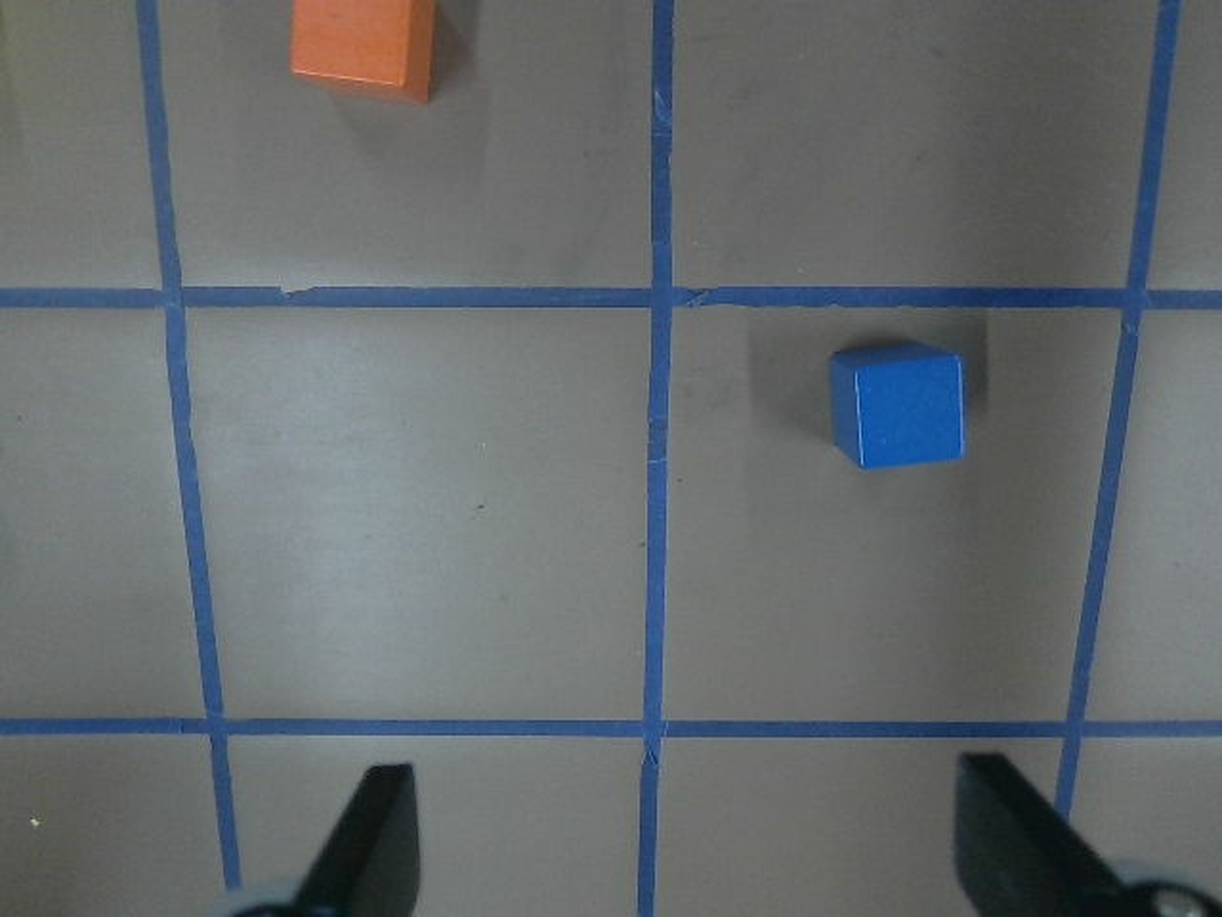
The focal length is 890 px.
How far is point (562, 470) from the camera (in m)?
0.468
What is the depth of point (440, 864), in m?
0.522
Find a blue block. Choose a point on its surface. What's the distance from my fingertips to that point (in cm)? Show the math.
Where the fingertips would meet: pixel (680, 778), depth: about 16.0 cm
Blue block: pixel (898, 396), depth: about 40.9 cm
Forward = object depth - fingertip depth = 40.9 - 16.0 = 24.9 cm
Right of the fingertips: about 11.9 cm
Down from the fingertips: about -8.6 cm
Distance = sqrt(forward^2 + right^2 + down^2) = sqrt(24.9^2 + 11.9^2 + (-8.6)^2) = 28.9 cm
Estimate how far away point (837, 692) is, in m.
0.496
